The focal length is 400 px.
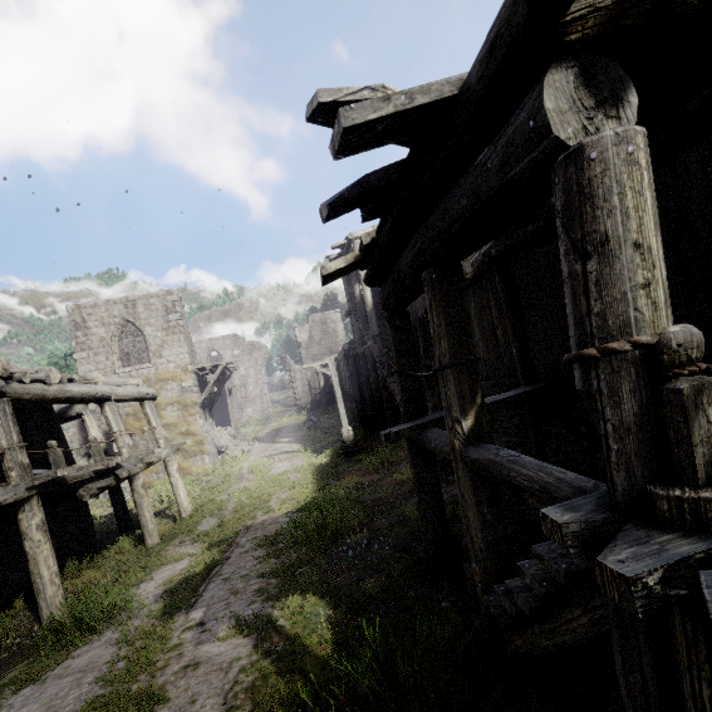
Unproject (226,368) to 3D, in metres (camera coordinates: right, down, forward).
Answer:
(-8.60, 0.85, 26.82)

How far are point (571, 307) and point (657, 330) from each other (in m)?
0.38

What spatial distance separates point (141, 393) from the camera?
14315mm

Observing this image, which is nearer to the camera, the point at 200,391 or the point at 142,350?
the point at 200,391

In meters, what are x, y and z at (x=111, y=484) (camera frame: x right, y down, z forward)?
(-6.62, 3.47, 10.95)

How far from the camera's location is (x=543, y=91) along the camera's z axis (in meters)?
2.06

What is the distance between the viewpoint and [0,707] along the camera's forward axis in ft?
17.1

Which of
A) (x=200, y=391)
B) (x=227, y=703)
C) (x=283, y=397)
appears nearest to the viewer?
(x=227, y=703)

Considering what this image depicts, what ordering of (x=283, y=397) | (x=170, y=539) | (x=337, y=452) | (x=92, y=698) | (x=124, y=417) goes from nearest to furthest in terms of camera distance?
(x=92, y=698)
(x=170, y=539)
(x=337, y=452)
(x=124, y=417)
(x=283, y=397)

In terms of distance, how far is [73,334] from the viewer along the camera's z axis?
23.5 m

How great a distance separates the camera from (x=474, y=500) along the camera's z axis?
4017mm

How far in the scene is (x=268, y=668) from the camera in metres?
4.55

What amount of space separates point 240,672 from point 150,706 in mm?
975

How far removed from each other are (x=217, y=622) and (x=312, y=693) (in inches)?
98.8

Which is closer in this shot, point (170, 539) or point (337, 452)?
point (170, 539)

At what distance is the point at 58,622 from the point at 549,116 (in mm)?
9888

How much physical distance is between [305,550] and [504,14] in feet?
27.8

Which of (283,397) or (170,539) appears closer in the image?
(170,539)

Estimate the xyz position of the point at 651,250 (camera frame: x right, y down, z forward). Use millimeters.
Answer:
(1369, -488, 1849)

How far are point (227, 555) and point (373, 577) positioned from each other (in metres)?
3.95

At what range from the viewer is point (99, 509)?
818 inches

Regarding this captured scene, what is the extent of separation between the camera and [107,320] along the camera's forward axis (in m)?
24.0

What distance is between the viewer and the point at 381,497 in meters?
11.2
